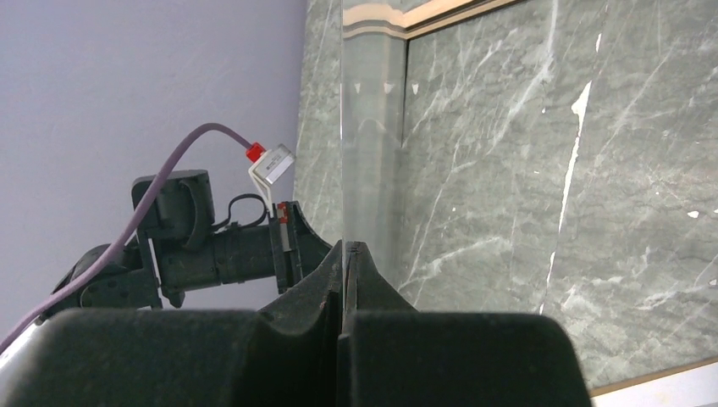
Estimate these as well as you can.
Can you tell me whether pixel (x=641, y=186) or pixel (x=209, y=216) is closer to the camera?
Pixel (x=641, y=186)

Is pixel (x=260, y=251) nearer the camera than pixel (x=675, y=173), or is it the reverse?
Pixel (x=675, y=173)

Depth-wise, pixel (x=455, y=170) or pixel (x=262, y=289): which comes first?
Pixel (x=455, y=170)

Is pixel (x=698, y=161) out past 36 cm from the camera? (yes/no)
No

